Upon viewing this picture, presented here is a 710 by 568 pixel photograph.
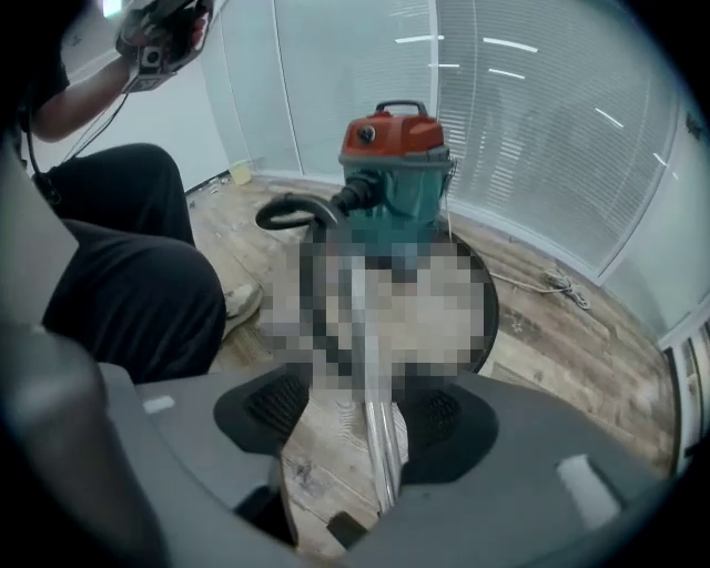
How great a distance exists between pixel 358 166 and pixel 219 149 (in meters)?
3.33

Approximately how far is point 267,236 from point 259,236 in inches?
2.26

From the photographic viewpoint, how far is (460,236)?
24.63 inches

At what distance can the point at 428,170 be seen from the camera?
12.26 inches

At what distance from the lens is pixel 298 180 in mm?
1331

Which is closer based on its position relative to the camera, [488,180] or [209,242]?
[488,180]

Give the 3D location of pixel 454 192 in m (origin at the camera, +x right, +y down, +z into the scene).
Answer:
(0.526, -0.452, 0.750)

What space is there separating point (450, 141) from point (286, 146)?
52.35 inches

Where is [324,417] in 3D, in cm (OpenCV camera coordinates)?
(-5.8, 27.4, 27.1)

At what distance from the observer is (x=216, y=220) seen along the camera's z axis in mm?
1006

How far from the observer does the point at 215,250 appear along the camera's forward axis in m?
0.73

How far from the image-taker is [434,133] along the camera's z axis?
0.984 feet

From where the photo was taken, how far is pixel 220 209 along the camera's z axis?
1.16m

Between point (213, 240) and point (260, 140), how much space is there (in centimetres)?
135.6

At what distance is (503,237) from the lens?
0.61 meters

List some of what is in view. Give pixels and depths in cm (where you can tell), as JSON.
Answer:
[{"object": "metal tube", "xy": [383, 449]}, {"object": "thin cord", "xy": [560, 286]}, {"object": "vacuum cleaner", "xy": [397, 166], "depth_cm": 30.6}]

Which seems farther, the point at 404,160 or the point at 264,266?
the point at 264,266

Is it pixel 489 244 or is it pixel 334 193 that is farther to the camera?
pixel 334 193
